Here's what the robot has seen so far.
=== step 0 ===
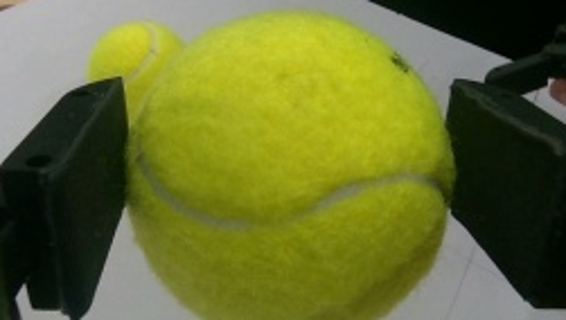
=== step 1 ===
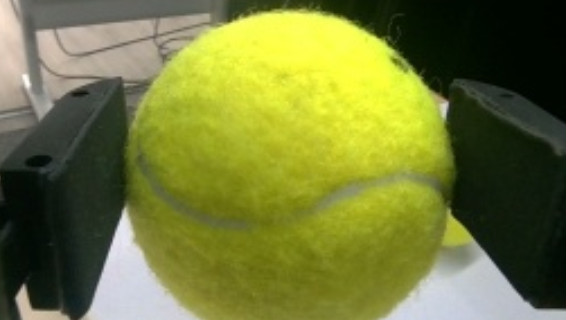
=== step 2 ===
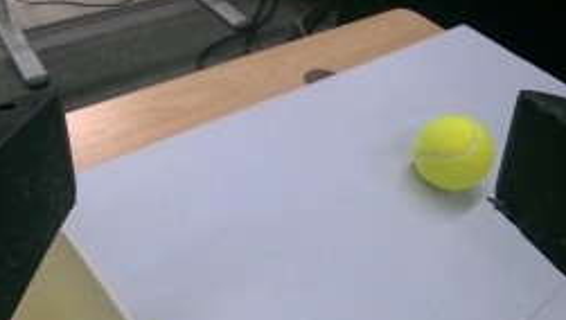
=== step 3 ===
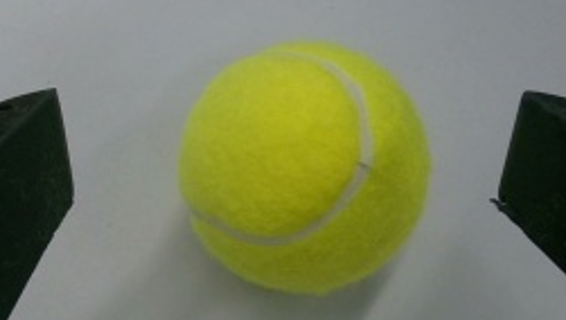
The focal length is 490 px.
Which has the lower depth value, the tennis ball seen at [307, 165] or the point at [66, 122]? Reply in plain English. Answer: That would be the tennis ball seen at [307, 165].
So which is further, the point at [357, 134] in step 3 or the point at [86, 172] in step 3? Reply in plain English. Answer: It's the point at [86, 172] in step 3.
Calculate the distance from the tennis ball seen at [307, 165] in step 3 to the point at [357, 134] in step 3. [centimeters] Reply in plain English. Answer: Estimated: 1.3cm.
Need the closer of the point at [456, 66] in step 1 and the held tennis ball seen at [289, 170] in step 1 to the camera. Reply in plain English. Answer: Should be the held tennis ball seen at [289, 170] in step 1.
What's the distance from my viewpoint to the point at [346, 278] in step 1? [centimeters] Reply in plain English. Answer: It's about 9.0cm away.
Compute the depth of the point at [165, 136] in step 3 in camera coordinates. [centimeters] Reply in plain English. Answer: I'd estimate 17.0cm.
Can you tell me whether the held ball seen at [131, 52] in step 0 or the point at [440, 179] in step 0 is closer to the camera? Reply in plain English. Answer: Pretty sure it's the point at [440, 179] in step 0.
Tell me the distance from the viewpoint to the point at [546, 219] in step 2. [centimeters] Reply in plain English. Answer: Around 8.6cm.
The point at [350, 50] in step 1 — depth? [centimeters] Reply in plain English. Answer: It's roughly 9.5cm from the lens.
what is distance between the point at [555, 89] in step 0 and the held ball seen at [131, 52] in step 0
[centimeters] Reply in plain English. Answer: Roughly 26.0cm in a straight line.
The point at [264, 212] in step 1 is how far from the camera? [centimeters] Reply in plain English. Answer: I'd say 8.7cm.
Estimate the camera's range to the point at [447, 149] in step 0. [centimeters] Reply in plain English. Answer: Roughly 10.3cm from the viewpoint.
